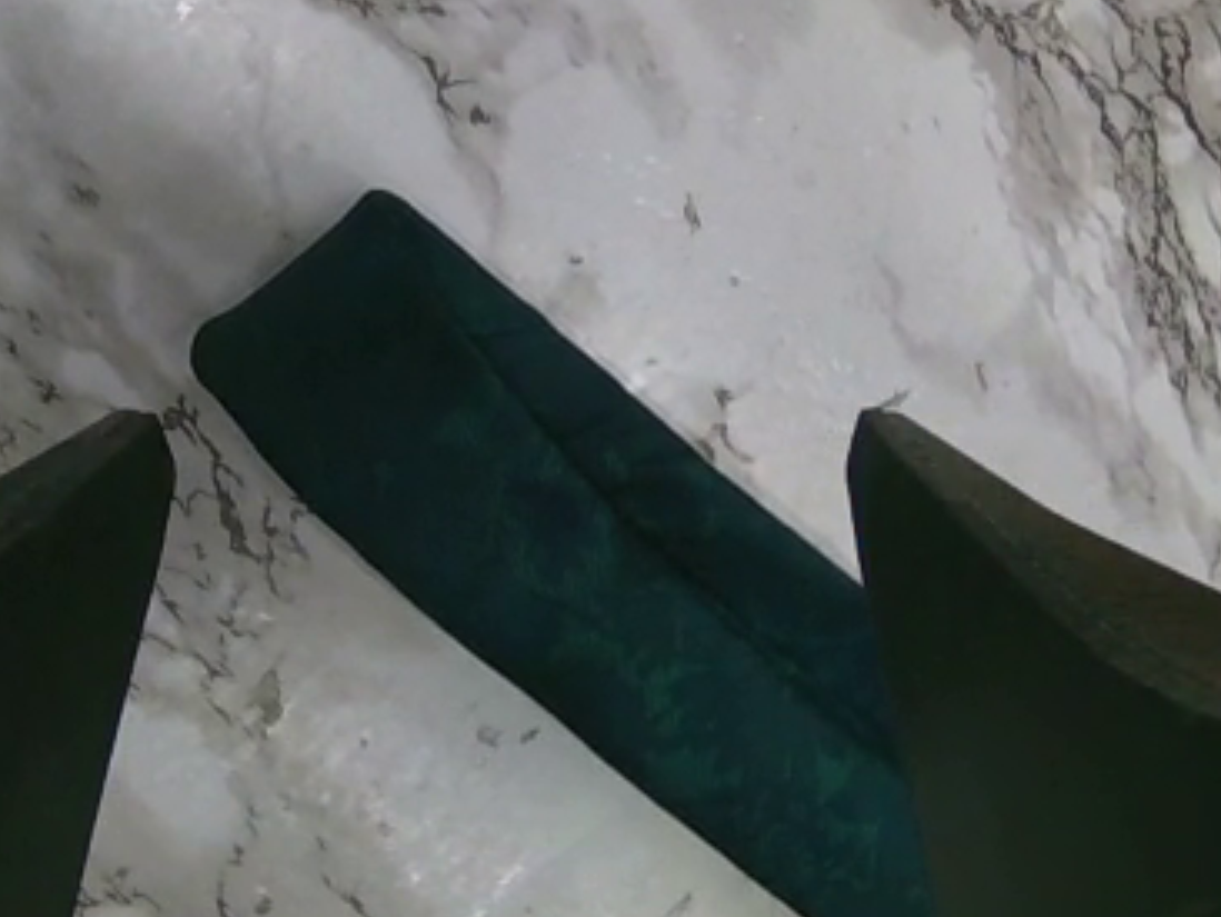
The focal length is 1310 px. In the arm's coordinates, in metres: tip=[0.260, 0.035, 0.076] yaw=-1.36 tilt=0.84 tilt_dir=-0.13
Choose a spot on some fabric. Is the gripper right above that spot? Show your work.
Fabric: pixel (435, 418)
Where the gripper would land: (390, 363)
Gap right in the picture ≈ 0.007 m
Gap up in the picture ≈ -0.009 m
Picture right, in the arm's axes = (cos(yaw), sin(yaw)) = (cos(-1.36), sin(-1.36)) = (0.209, -0.978)
Picture up, in the arm's axes = (-sin(yaw), cos(yaw)) = (0.978, 0.209)
Move = gap right × picture right + gap up × picture up = 0.007 × (0.209, -0.978) + (-0.009) × (0.978, 0.209) = (-0.007, -0.009) m
Goal = tip + move = (0.260, 0.035) + (-0.007, -0.009) = (0.253, 0.026) m
Length of the move = √((-0.007)² + (-0.009)²) = 0.011 m
Lined up (within 0.02 m)? 0.011 < 0.02, so yes
